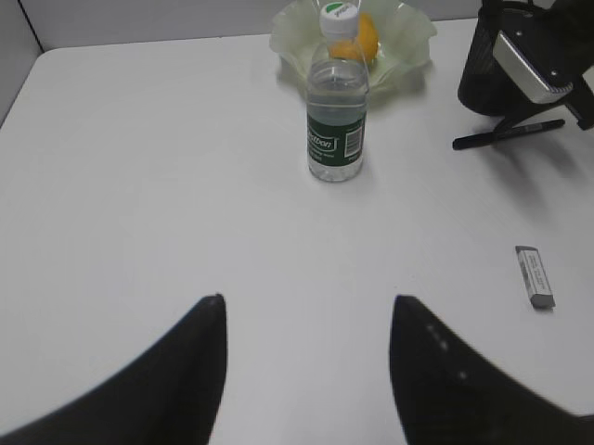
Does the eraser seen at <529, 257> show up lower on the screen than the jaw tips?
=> No.
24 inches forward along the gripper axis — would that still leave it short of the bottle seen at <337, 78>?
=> No
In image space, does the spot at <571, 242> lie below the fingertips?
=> No.
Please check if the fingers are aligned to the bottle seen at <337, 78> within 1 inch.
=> No
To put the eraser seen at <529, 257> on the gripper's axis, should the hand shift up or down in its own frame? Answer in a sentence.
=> For pointing at the eraser seen at <529, 257>, the required vertical shift in the gripper frame is down.
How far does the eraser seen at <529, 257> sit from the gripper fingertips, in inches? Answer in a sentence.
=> From the end effector fingertips to the eraser seen at <529, 257> it is 14 inches.
